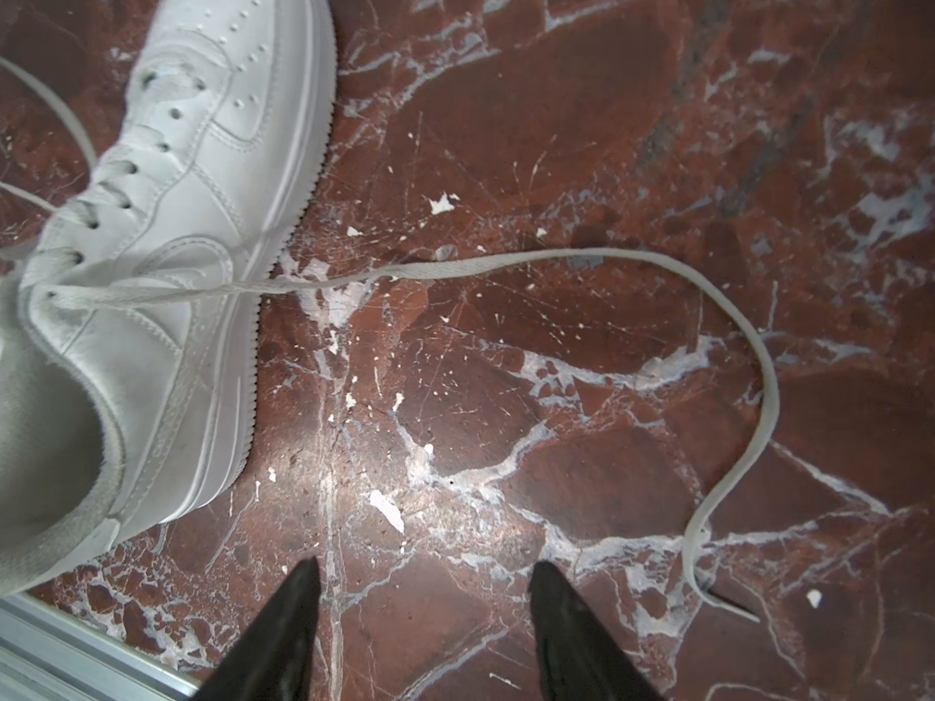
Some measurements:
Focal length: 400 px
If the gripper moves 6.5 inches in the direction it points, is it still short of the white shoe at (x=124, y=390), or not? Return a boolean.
false
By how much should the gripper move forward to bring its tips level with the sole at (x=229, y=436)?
11.5 centimeters
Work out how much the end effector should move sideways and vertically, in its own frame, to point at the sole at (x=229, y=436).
left by 10.3 centimeters, down by 4.9 centimeters
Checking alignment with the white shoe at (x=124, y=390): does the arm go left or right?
left
